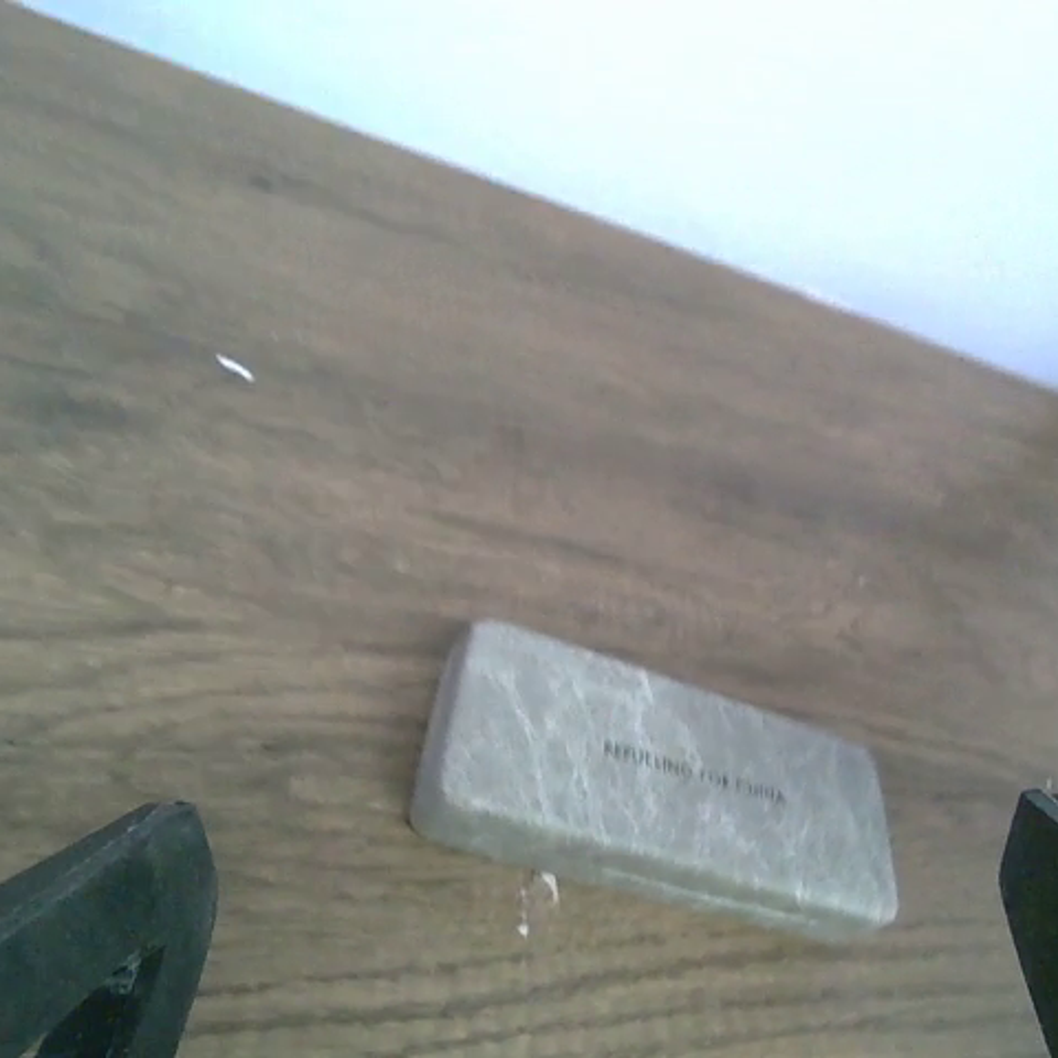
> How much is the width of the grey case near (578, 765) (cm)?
6.9 centimetres
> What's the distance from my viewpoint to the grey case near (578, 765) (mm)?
260 millimetres
